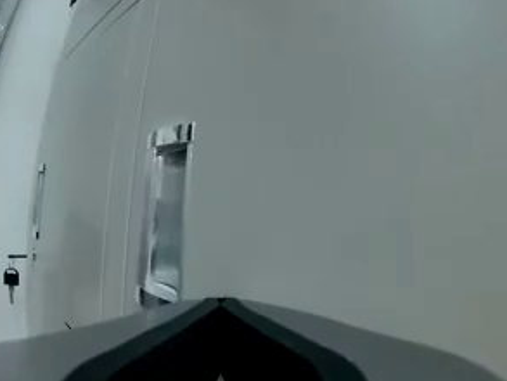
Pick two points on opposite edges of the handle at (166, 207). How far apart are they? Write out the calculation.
True span ~ 10.2 cm
Edges: (160, 301), (173, 125)
Apparent span = sqrt((173 - 160)**2 + (301 - 125)**2) = 176 px
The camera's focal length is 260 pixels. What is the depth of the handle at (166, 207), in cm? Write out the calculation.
Depth = focal length * true span / apparent span = 260 * 10.2 / 176 = 15.1 cm
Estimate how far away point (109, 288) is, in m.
0.173
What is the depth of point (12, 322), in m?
0.331
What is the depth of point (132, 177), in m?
0.171
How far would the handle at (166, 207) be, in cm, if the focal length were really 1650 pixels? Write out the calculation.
Depth = focal length * true span / apparent span = 1650 * 10.2 / 176 = 95.6 cm
